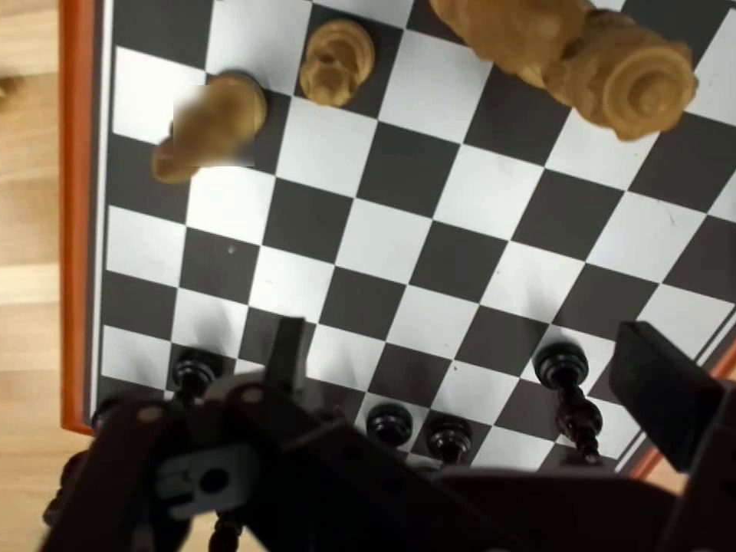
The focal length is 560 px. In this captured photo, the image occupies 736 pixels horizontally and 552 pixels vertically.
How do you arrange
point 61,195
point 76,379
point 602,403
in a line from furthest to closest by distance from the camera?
point 76,379 → point 602,403 → point 61,195

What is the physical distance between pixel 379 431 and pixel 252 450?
0.783 ft

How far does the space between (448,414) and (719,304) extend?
15.5 centimetres

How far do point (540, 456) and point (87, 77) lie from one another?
327 millimetres

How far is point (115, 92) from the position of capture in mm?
259

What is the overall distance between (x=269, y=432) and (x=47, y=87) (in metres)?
0.258

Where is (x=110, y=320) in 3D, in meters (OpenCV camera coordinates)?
(-0.151, 0.026, 0.327)

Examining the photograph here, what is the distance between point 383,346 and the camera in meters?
0.318

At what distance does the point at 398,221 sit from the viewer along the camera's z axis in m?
0.279

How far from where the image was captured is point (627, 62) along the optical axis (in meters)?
0.141

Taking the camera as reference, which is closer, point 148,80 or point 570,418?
point 148,80

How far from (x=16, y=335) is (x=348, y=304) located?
224mm

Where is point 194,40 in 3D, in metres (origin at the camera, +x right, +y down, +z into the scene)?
(-0.075, -0.102, 0.243)

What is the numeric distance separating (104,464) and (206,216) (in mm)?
209

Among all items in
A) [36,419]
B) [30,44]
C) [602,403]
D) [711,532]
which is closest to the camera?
[711,532]

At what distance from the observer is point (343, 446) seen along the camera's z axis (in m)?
0.091

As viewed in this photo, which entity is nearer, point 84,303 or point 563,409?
point 563,409

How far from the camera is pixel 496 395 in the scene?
0.329 meters

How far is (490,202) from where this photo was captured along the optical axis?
0.886 feet

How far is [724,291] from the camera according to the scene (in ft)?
0.923

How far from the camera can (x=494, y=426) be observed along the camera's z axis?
34.1cm

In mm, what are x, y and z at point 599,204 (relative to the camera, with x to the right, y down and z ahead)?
(109, -34, 266)

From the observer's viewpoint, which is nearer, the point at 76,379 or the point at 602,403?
the point at 602,403
